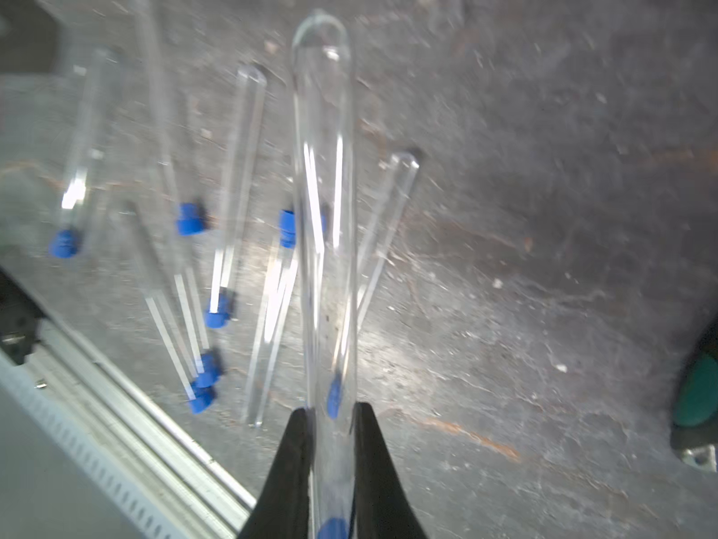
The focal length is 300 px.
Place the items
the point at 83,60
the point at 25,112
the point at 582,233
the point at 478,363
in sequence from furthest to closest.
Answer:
the point at 25,112
the point at 83,60
the point at 478,363
the point at 582,233

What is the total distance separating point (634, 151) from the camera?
0.154 meters

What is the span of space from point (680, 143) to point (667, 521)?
180 millimetres

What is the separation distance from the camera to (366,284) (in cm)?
19.1

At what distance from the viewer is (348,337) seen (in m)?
0.198

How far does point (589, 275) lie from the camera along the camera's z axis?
0.547 ft

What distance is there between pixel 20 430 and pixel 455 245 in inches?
19.06

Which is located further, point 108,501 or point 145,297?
point 108,501

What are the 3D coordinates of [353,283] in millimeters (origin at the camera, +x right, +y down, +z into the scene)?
(-5, 8, 191)

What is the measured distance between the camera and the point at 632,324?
16.7 centimetres

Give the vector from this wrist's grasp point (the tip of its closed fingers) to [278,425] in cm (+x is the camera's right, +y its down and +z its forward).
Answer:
(-5.2, 6.1, 12.8)

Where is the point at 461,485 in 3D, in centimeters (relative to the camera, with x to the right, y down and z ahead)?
(6.3, 12.7, 20.1)

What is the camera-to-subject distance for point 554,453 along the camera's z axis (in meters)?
0.186

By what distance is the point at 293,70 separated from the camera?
0.178m

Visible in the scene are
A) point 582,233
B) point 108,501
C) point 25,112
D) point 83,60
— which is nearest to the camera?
point 582,233

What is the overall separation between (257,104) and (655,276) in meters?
0.233

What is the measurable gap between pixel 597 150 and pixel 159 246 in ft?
0.919

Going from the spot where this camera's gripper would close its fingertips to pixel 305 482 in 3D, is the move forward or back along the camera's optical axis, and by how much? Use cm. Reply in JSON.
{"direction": "back", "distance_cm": 2.3}

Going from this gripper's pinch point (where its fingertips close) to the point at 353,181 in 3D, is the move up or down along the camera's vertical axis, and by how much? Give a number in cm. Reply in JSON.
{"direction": "up", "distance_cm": 9.8}

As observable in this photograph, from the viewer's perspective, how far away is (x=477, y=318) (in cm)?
18.2

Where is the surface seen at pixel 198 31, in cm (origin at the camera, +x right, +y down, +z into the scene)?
(-10.7, -14.7, 18.6)

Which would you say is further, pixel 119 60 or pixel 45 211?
pixel 45 211

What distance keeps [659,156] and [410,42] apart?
129 millimetres

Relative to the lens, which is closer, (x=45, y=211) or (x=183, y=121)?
(x=183, y=121)

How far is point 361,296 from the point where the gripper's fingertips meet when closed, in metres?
0.103

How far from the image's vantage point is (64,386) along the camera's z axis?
0.274 meters

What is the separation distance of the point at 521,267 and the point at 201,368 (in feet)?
0.733
